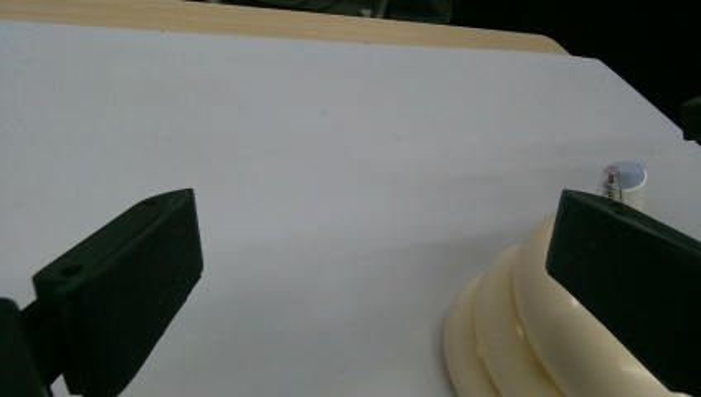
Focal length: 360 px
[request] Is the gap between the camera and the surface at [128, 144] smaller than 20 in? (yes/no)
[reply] Yes
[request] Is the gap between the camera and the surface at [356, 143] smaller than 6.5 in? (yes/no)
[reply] No
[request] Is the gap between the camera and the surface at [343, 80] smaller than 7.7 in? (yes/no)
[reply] No
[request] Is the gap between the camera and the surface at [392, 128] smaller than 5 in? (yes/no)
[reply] No
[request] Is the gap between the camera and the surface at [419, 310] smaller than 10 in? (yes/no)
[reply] Yes
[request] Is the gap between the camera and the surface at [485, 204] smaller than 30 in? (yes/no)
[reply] Yes
